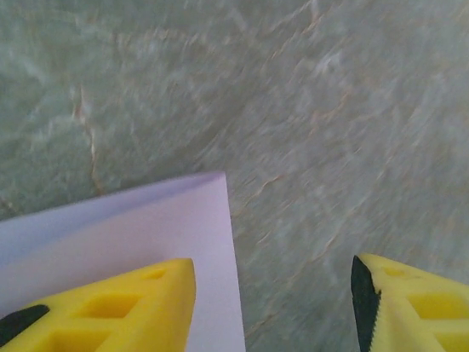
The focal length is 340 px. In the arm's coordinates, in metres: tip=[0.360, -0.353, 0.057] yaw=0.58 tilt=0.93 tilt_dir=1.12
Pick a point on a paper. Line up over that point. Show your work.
Paper: at (57, 250)
Where the gripper would land: (189, 244)
Gap right in the image ≈ -0.041 m
Gap up in the image ≈ 0.008 m
Image right, in the arm's axes = (cos(yaw), sin(yaw)) = (cos(0.58), sin(0.58)) = (0.836, 0.548)
Image up, in the arm's axes = (-sin(yaw), cos(yaw)) = (-0.548, 0.836)
Move = gap right × image right + gap up × image up = -0.041 × (0.836, 0.548) + 0.008 × (-0.548, 0.836) = (-0.039, -0.016) m
Goal = tip + move = (0.360, -0.353) + (-0.039, -0.016) = (0.321, -0.369) m
Length of the move = √((-0.039)² + (-0.016)²) = 0.042 m
Lined up before moving (within 0.02 m)? 0.042 ≥ 0.02, so no
